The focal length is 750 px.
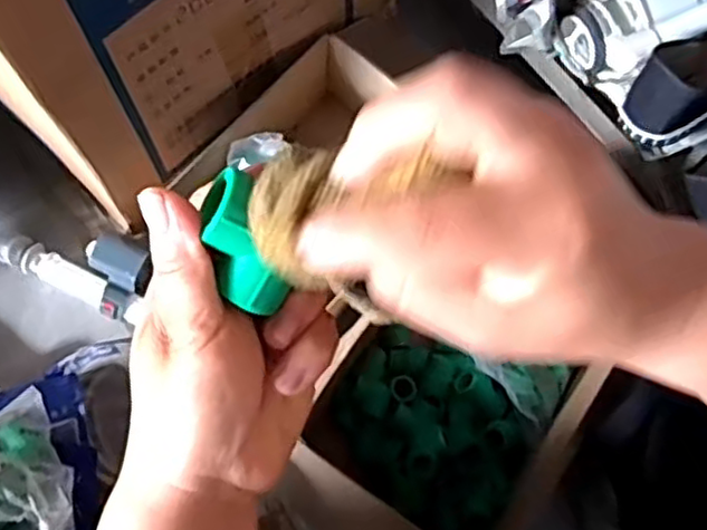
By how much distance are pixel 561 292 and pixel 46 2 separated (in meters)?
0.454

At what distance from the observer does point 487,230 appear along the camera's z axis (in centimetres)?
20.1

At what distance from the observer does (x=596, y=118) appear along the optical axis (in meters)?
0.887

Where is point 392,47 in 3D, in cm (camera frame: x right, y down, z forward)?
(4.3, -25.6, 88.6)

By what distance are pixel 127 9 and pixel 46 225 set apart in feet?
1.152

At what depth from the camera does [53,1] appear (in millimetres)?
523

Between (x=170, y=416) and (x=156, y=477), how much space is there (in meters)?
0.023

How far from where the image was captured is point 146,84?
67.0cm

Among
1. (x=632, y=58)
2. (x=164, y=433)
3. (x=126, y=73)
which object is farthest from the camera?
(x=632, y=58)

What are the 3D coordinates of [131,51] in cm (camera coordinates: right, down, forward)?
(-19.0, -18.0, 62.4)

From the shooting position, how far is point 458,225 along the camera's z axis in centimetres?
20.1

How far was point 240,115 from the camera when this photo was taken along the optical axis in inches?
32.38

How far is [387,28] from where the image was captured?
87.6 cm

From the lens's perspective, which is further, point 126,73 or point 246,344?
point 126,73

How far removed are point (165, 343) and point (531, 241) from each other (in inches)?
5.15

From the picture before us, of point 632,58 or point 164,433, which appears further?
point 632,58

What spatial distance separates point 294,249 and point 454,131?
2.21 inches

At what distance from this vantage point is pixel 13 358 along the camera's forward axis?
0.777 metres

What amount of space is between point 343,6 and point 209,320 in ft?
2.092

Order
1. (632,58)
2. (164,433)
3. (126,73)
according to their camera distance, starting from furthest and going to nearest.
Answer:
(632,58), (126,73), (164,433)

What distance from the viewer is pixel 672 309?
0.800 feet

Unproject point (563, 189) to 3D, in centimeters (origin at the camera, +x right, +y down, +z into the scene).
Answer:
(5.5, -2.0, 20.3)
